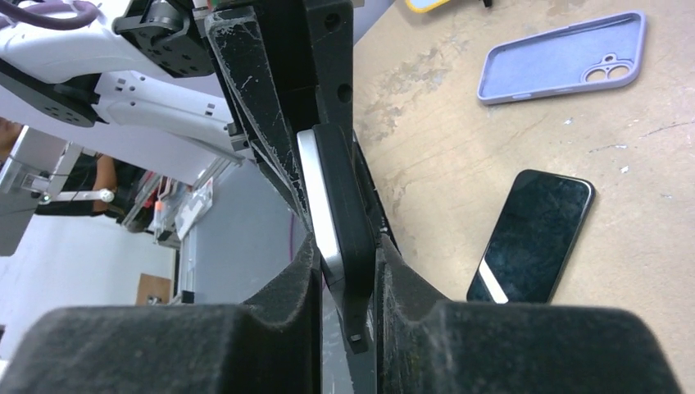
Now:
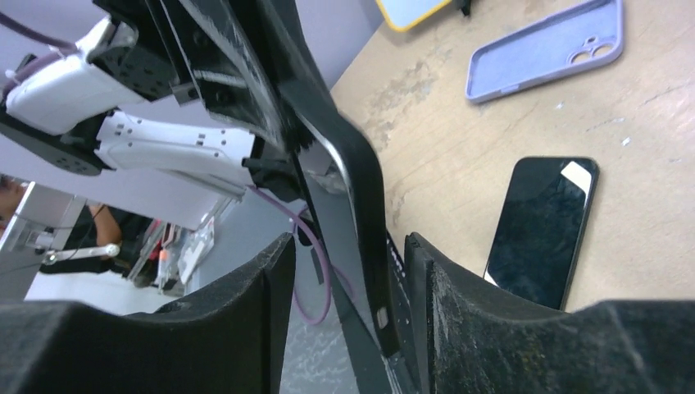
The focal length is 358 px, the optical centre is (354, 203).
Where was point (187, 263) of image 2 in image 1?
[184, 219]
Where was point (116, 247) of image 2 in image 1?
[111, 193]
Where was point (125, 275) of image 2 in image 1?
[120, 221]
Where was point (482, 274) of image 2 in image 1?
[471, 274]
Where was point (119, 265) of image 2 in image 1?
[113, 211]
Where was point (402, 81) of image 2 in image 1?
[415, 66]
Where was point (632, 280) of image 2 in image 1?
[608, 301]
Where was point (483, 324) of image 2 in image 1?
on the gripper
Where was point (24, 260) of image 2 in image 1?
[20, 203]
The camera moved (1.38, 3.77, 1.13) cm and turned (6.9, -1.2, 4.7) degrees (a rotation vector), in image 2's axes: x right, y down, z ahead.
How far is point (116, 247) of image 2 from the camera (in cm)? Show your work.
Same point in image 1: (111, 193)
Lens distortion: small
With the camera's turn undone = (111, 193) rotated by (-6.9, 1.2, -4.7) degrees = (122, 256)
Parallax in y = 256 - 247 = 9 px, too small to triangulate
Depth by eye ≈ 148.0 cm
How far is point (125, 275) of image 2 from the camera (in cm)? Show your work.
Same point in image 1: (120, 221)
Lens distortion: small
With the camera's turn undone = (120, 221) rotated by (-6.9, 1.2, -4.7) degrees = (131, 283)
Parallax in y = 283 - 275 = 8 px, too small to triangulate
Depth by eye ≈ 161.7 cm
